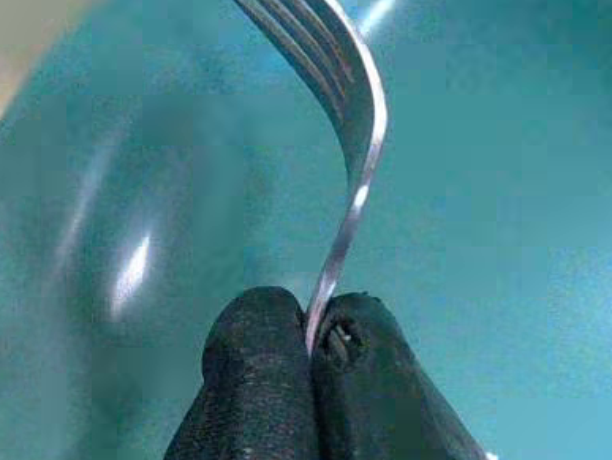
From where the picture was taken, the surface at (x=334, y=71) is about 104 millimetres away.
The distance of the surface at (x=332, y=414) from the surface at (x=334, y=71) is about 58 millimetres.
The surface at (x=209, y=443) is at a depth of 64 millimetres.
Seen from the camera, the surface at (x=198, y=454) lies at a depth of 64 millimetres.
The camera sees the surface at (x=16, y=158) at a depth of 156 millimetres.
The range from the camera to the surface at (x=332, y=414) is 68 millimetres.
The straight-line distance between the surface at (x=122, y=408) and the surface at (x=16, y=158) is 68 millimetres.
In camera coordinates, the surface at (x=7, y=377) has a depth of 135 millimetres.
